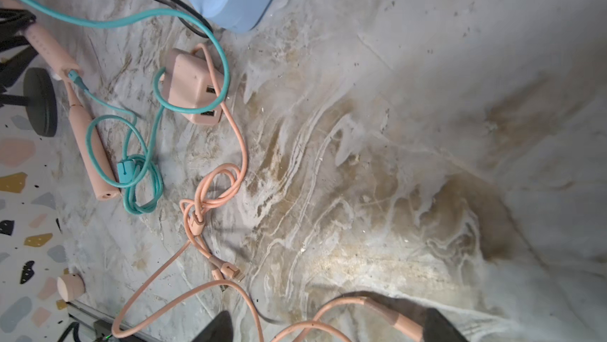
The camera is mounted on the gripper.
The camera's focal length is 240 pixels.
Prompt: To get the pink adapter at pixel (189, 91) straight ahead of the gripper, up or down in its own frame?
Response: up

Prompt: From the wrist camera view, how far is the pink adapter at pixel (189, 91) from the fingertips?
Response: about 0.182 metres

